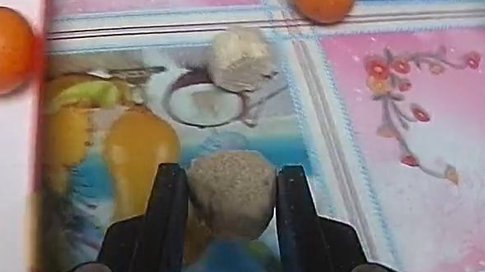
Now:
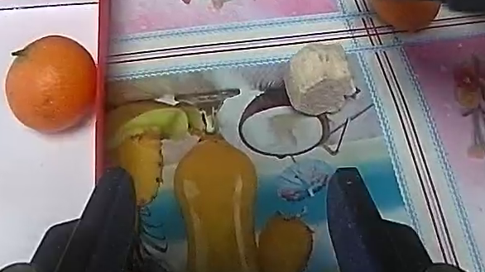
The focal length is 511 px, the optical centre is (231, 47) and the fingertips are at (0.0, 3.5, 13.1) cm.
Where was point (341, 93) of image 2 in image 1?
[258, 73]
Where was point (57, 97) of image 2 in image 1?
[1, 61]
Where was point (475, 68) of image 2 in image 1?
[387, 59]
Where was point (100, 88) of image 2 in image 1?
[40, 60]
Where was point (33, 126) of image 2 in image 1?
out of view
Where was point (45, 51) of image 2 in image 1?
out of view
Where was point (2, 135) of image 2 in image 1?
out of view
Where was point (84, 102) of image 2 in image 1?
[25, 69]
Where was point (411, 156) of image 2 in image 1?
[323, 133]
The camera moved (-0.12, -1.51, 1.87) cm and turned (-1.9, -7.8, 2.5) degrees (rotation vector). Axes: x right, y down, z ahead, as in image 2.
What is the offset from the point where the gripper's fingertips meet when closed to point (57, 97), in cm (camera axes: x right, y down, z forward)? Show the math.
Same point in image 1: (1, 61)
Lens distortion: significant, but it mostly cancels in the depth
Corrected for the turn = (1, 61) rotated by (1.9, 7.8, -2.5) degrees = (81, 52)
Shift in y = 52 − 97 = -45 px
Pixels from centre = 52 − 47 = 5 px
Depth = (focal length × move down − pixels from centre × move ahead) / shift = (511 × (-1.51) − 5 × 1.87) / (-45) = (-771.61 − 9.35) / (-45) = -780.96 / (-45) = 17.4 cm
Right of the camera ≈ -6.2 cm
Down from the camera ≈ 1.8 cm
Offset = (right, down, depth) − fingertips = (-6.2, 1.8, 17.4) − (0.0, 3.5, 13.1) = (-6.2, -1.7, 4.3) cm
Would the fingertips close on that exact spot? no
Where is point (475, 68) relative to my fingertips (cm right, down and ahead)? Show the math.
Same point in image 1: (387, 59)
Lens distortion: significant, but it mostly cancels in the depth
Corrected for the turn = (387, 59) rotated by (1.9, 7.8, -2.5) degrees = (467, 33)
Shift in y = 33 − 68 = -35 px
Pixels from centre = 33 − 47 = -14 px
Depth = (focal length × move down − pixels from centre × move ahead) / shift = (511 × (-1.51) − (-14) × 1.87) / (-35) = (-771.61 − (-26.18)) / (-35) = -745.43 / (-35) = 21.3 cm
Right of the camera ≈ 11.1 cm
Down from the camera ≈ 1.0 cm
Offset = (right, down, depth) − fingertips = (11.1, 1.0, 21.3) − (0.0, 3.5, 13.1) = (11.1, -2.5, 8.2) cm
Would the fingertips close on that exact spot? no
